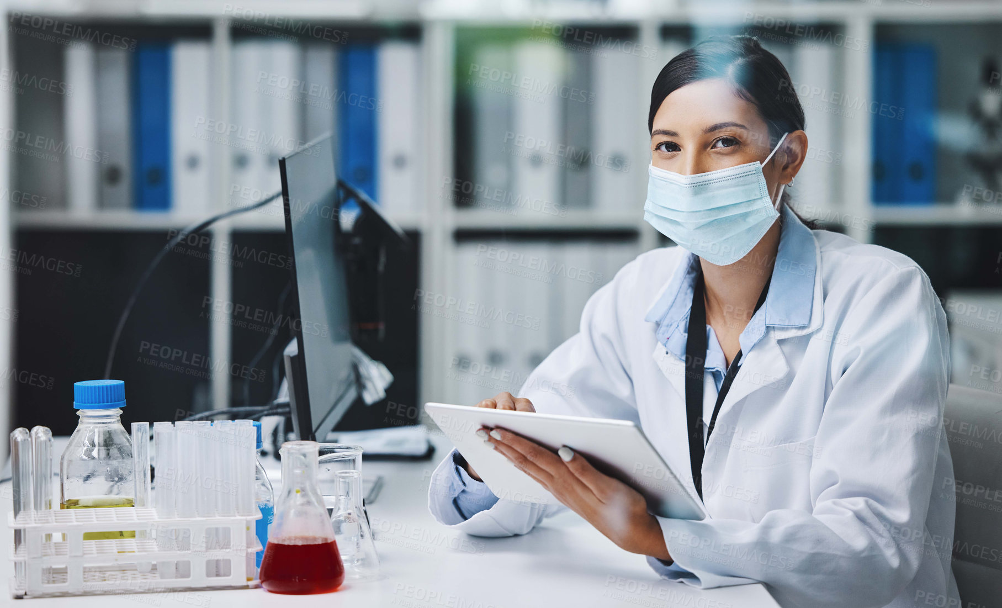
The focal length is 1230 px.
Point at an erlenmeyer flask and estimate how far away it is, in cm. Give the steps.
Pixel: (301, 531)
Endpoints: (298, 440), (303, 593)
Span in pixels = √((303 − 298)² + (593 − 440)²) = 153 px
True span ≈ 12.7 cm
Depth = focal length × true span / span in pixels = 1230 × 12.7 / 153 = 102.1 cm
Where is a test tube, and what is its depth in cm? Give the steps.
Pixel: (245, 484)
Endpoints: (242, 419), (252, 578)
Span in pixels = √((252 − 242)² + (578 − 419)²) = 159 px
True span ≈ 13.3 cm
Depth = focal length × true span / span in pixels = 1230 × 13.3 / 159 = 102.9 cm
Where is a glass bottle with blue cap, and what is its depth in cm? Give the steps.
Pixel: (97, 454)
Endpoints: (97, 538), (99, 380)
Span in pixels = √((99 − 97)² + (538 − 380)²) = 158 px
True span ≈ 13.9 cm
Depth = focal length × true span / span in pixels = 1230 × 13.9 / 158 = 108.2 cm
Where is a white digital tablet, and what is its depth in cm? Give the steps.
Pixel: (575, 435)
Endpoints: (425, 408), (699, 503)
Span in pixels = √((699 − 425)² + (503 − 408)²) = 290 px
True span ≈ 25.0 cm
Depth = focal length × true span / span in pixels = 1230 × 25.0 / 290 = 106.0 cm
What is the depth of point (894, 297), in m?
1.219
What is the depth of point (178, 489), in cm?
103.0
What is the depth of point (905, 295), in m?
1.219
